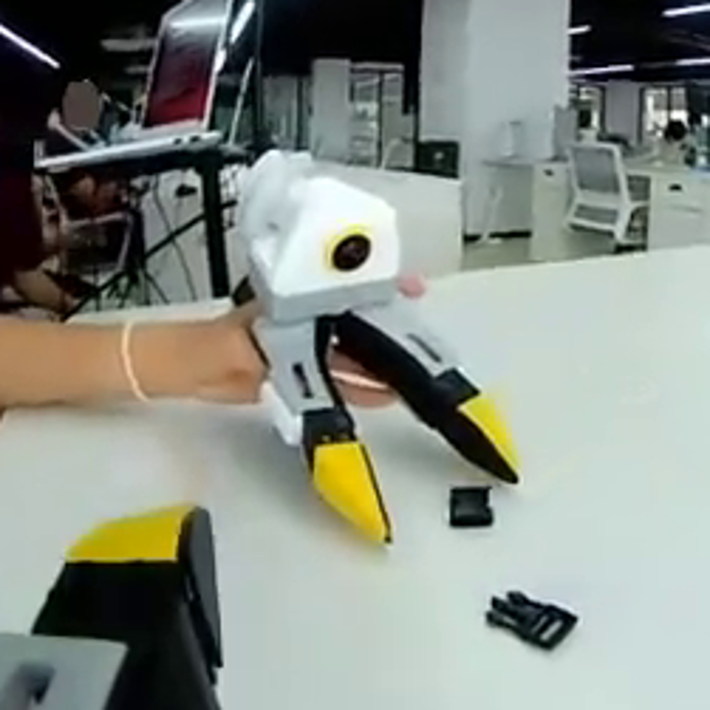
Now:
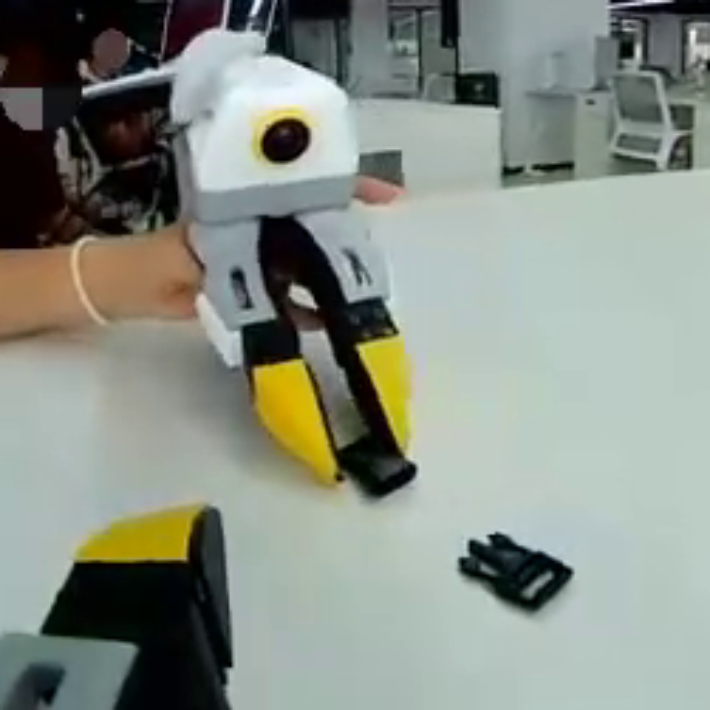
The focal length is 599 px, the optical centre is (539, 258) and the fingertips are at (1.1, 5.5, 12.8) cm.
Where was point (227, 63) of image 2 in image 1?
[292, 182]
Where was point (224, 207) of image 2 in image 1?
[295, 309]
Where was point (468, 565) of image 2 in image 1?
[493, 617]
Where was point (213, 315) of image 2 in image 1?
[278, 401]
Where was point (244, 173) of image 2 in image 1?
[313, 280]
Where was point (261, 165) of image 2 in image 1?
[329, 273]
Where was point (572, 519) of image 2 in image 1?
[576, 576]
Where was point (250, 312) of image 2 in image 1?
[310, 400]
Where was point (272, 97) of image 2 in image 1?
[341, 216]
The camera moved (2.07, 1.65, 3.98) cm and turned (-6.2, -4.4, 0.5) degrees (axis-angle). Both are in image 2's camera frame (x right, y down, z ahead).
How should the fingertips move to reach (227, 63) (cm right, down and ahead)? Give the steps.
Match in image 1: (292, 182)
Lens distortion: too large to triangulate
Depth by eye ~ 23.6 cm
Right of the camera ~ -14.2 cm
Down from the camera ~ -8.9 cm
Offset = (right, down, depth) - fingertips = (-14.2, -8.9, 23.6) - (1.1, 5.5, 12.8) = (-15.3, -14.4, 10.8) cm
Would closing now pinch that exact spot? no
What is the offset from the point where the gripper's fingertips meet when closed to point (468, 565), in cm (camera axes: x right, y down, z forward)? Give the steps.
Match in image 1: (493, 617)
Lens distortion: large, but it mostly cancels out here
With the camera's turn undone = (493, 617) rotated by (6.2, 4.4, -0.5) degrees = (543, 533)
Disparity in x = 543 - 468 = 75 px
Pixels from centre = 543 - 539 = 4 px
Depth = (focal length * move right - pixels from centre * move ahead) / disparity = (599 * 2.07 - 4 * 3.98) / 75 = (1239.93 - 15.92) / 75 = 1224.01 / 75 = 16.3 cm
Right of the camera ~ -2.2 cm
Down from the camera ~ 9.3 cm
Offset = (right, down, depth) - fingertips = (-2.2, 9.3, 16.3) - (1.1, 5.5, 12.8) = (-3.3, 3.8, 3.5) cm
Would closing now pinch that exact spot? no
